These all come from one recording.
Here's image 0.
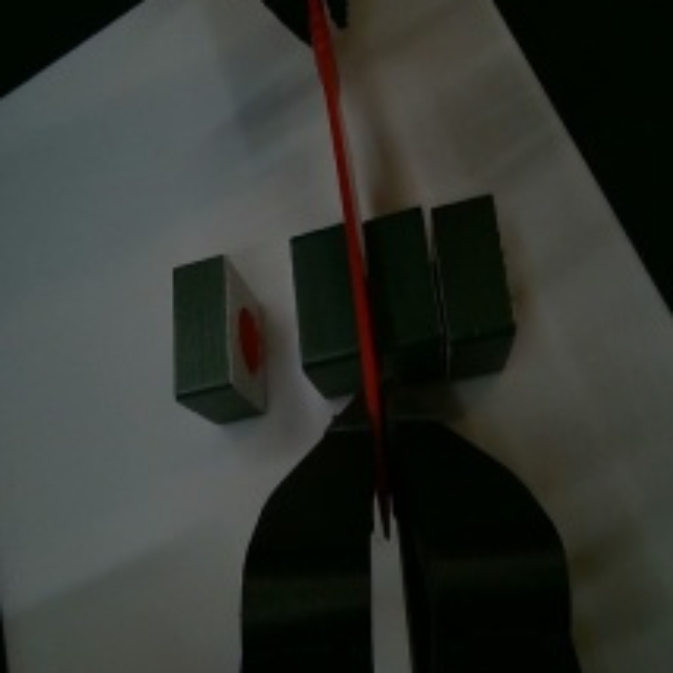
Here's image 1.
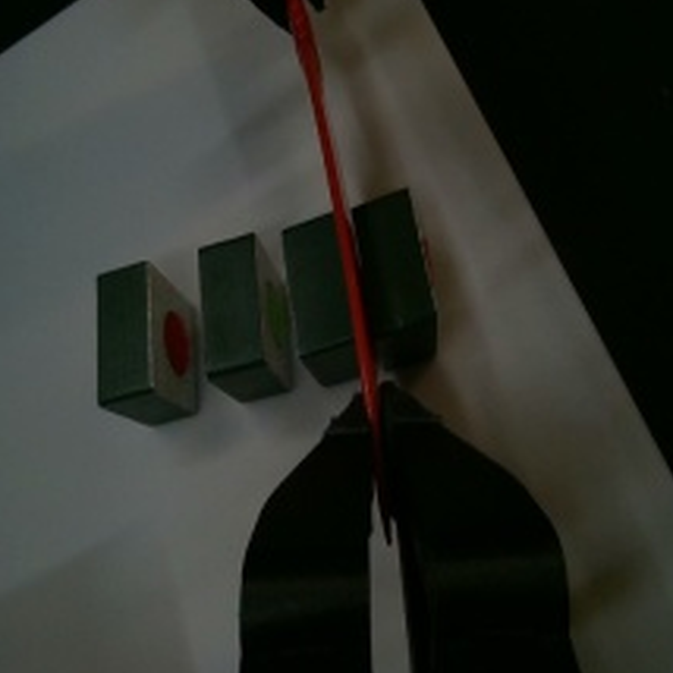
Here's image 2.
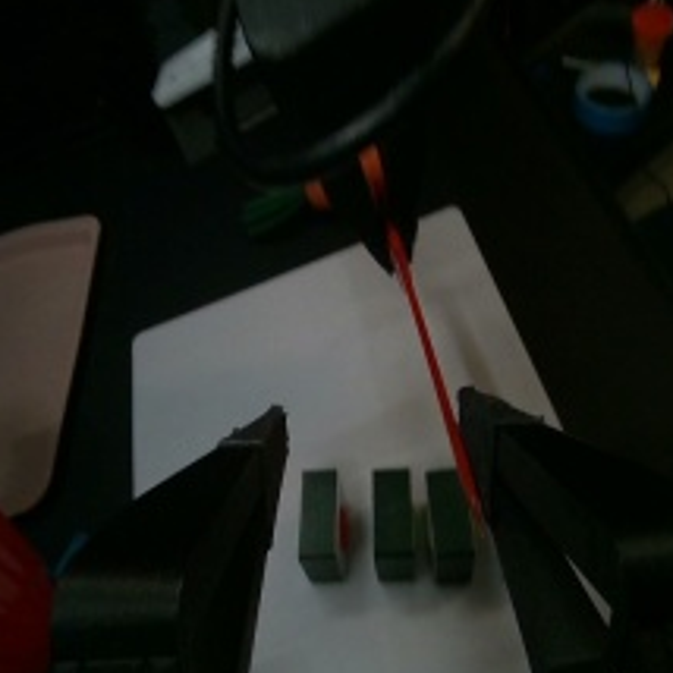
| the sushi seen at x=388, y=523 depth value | 22.5 cm |
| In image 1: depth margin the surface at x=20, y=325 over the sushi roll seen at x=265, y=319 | 6.1 cm |
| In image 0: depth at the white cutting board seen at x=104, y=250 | 22.0 cm |
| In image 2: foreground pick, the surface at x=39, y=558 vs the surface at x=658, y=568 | the surface at x=658, y=568 |
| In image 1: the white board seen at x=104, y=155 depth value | 22.8 cm |
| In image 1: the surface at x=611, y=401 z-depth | 15.7 cm |
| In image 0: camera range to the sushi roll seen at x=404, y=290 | 14.8 cm |
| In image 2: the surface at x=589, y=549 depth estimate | 8.0 cm |
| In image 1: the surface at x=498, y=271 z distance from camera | 17.6 cm |
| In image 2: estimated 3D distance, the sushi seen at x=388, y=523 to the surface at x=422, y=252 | 16.5 cm |
